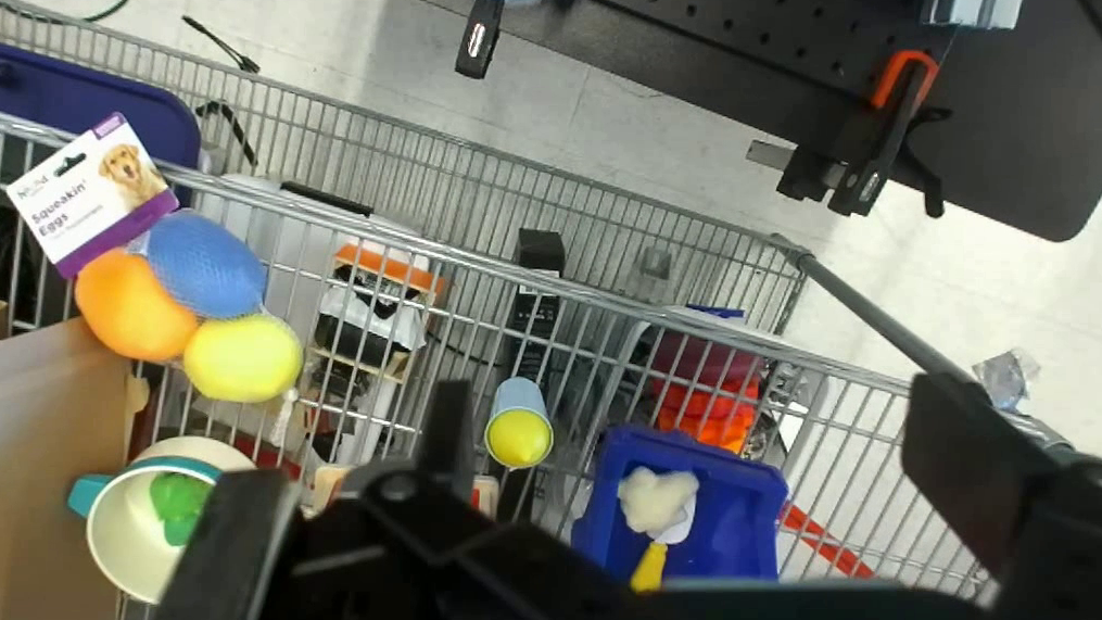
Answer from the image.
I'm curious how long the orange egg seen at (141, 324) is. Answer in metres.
Approximately 0.084 m.

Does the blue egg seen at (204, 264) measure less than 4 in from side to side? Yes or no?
Yes.

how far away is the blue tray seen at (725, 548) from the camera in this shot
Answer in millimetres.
Approximately 639 mm.

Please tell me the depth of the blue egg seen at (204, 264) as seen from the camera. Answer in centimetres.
Approximately 53.4 cm.

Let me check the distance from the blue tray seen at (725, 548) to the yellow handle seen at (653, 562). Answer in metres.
Approximately 0.066 m.

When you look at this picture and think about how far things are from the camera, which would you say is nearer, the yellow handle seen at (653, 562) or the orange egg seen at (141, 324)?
The orange egg.

